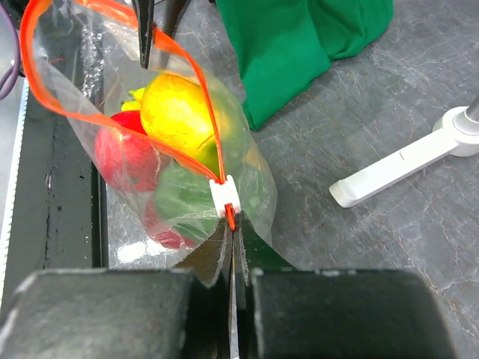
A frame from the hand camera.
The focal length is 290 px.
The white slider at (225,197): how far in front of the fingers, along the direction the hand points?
10 millimeters

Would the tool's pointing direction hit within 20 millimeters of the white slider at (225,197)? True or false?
True

